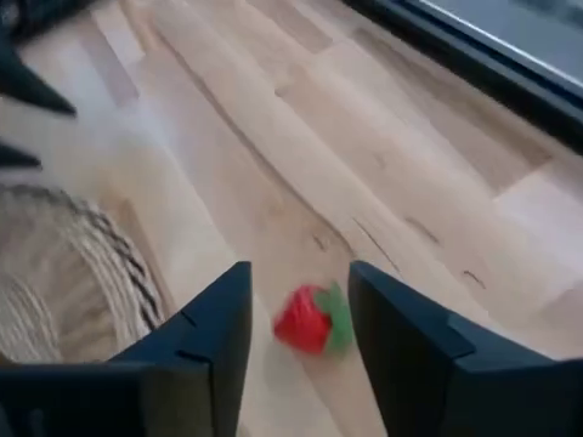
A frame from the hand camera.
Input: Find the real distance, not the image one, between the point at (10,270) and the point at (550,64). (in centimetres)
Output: Close to 37.9 centimetres.
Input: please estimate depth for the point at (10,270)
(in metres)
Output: 0.261 metres, roughly.
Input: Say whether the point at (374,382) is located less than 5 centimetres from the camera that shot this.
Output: no
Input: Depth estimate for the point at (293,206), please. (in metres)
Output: 0.250 metres from the camera.
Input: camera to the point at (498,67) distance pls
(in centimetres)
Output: Looks like 25.5 centimetres.
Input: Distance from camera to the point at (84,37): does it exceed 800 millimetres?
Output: no
